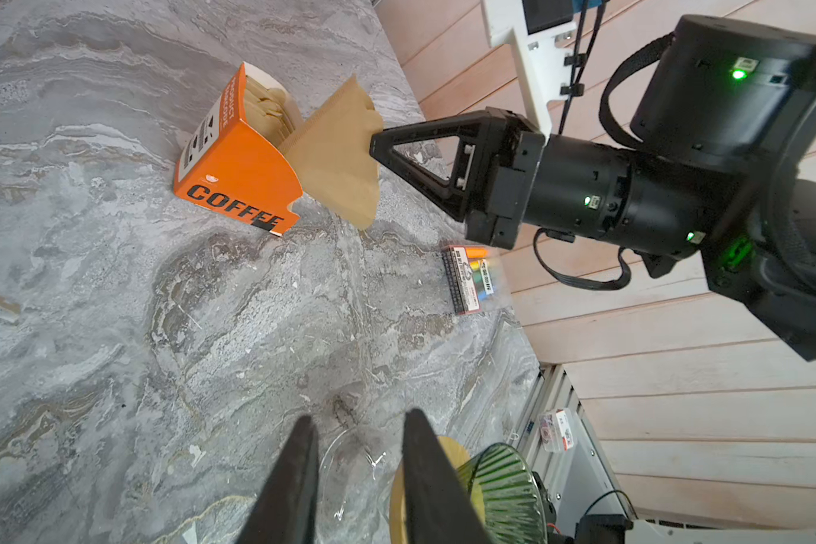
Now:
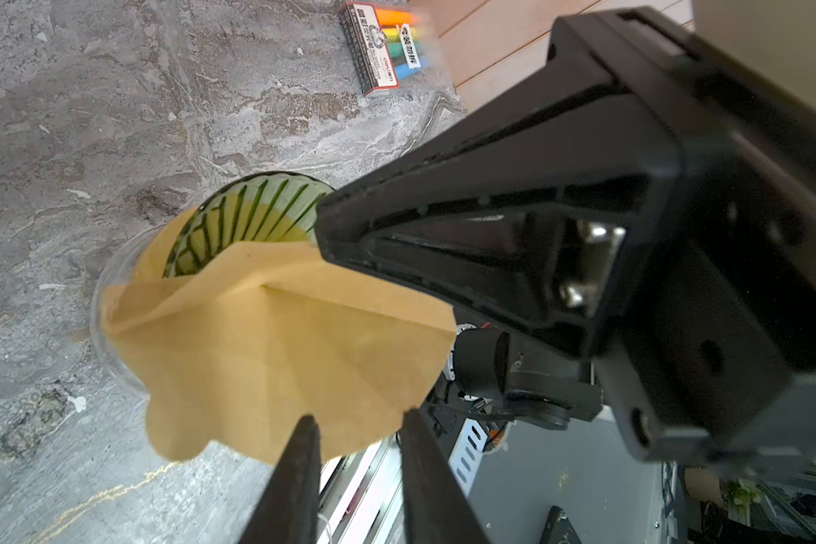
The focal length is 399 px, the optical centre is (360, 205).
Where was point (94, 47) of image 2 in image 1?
[318, 289]
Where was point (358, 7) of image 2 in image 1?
[456, 250]
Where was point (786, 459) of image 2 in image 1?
moved
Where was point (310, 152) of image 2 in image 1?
[425, 362]
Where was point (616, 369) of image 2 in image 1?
moved
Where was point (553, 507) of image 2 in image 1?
out of view
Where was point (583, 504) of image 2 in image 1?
out of view
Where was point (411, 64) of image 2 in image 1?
[487, 291]
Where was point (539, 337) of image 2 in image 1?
moved
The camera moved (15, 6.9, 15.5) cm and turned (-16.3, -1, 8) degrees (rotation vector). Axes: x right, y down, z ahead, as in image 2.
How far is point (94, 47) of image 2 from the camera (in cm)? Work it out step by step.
Same point in image 1: (318, 289)
Lens distortion: small, but non-square pixels can throw off triangulation
Estimated depth ~ 27.6 cm
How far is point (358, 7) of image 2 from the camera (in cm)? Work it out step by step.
Same point in image 1: (456, 250)
Lens distortion: small, but non-square pixels can throw off triangulation
Estimated depth ~ 42.3 cm
